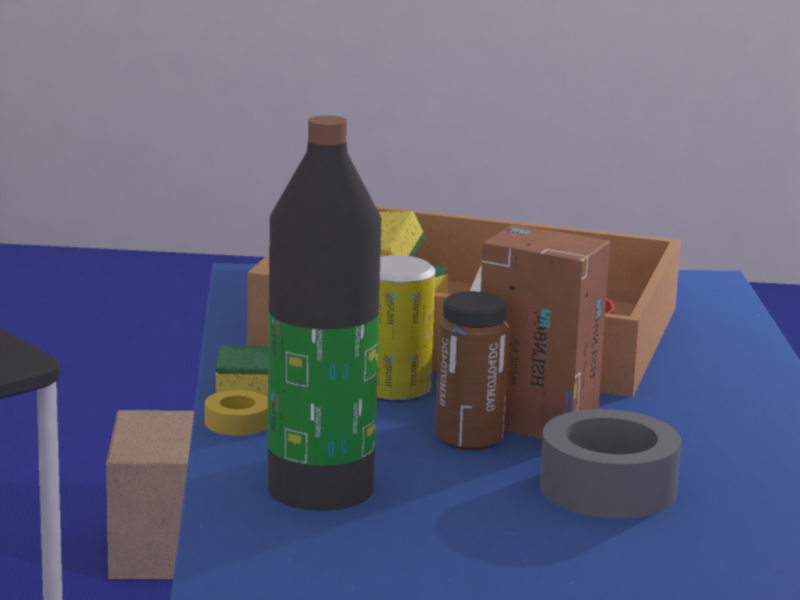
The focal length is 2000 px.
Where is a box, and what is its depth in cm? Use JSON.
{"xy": [549, 321], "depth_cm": 171.7}
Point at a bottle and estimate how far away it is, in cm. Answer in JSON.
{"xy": [323, 329], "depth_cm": 155.2}
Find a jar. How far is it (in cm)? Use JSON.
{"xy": [472, 370], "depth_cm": 169.5}
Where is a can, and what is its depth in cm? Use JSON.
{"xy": [405, 328], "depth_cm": 179.7}
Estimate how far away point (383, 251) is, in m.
1.992
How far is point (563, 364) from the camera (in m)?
1.723
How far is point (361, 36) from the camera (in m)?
4.649
